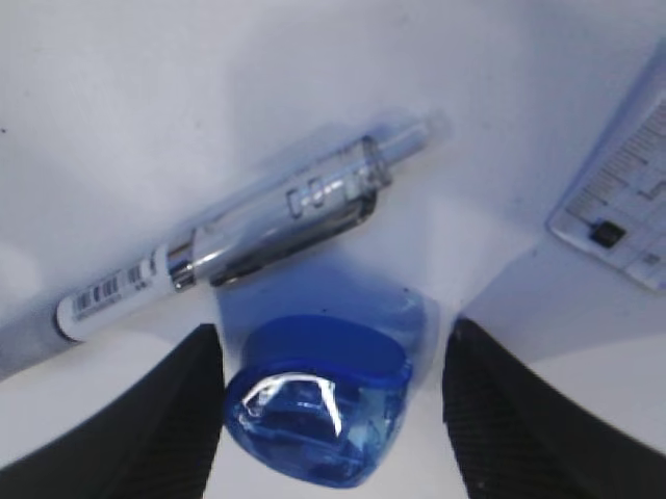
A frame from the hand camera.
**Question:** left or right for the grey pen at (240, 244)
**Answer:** left

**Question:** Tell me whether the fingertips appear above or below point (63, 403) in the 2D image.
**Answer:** above

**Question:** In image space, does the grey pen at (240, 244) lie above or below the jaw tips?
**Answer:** above

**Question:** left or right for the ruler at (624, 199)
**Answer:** right

